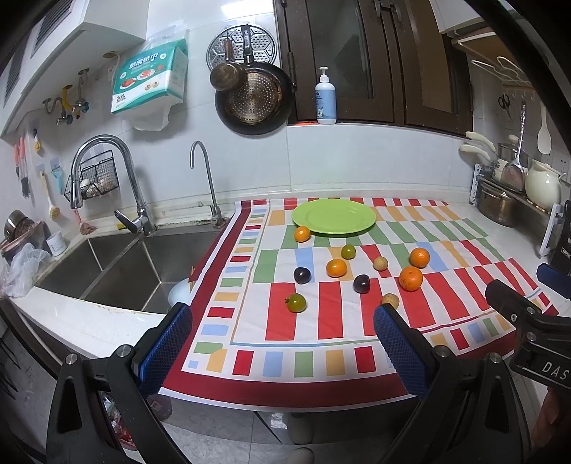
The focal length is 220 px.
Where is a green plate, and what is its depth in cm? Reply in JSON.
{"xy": [334, 216], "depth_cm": 57.5}
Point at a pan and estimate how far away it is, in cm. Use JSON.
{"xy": [254, 110], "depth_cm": 51.6}
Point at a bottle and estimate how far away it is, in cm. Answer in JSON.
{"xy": [326, 104], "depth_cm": 53.9}
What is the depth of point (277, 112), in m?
0.522
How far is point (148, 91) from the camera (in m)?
0.407
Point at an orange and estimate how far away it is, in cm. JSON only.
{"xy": [411, 277], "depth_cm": 30.2}
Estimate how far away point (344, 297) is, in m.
0.323
